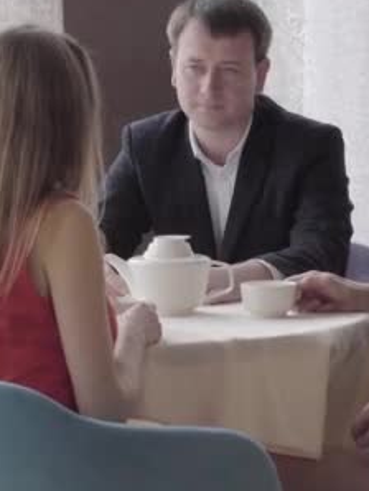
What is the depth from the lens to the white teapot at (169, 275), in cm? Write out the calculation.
Opposite edges: (113, 270), (232, 270)
True span parallel to the image plane ≈ 18.2 cm
Span in pixels = 232 - 113 = 119 px
Focal length ≈ 2570 px
Depth = focal length * true span / span in pixels = 2570 * 18.2 / 119 = 393.1 cm
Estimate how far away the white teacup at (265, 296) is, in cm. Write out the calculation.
Opposite edges: (240, 298), (296, 298)
True span parallel to the image plane ≈ 8.5 cm
Span in pixels = 296 - 240 = 56 px
Depth = focal length * true span / span in pixels = 2570 * 8.5 / 56 = 390.1 cm
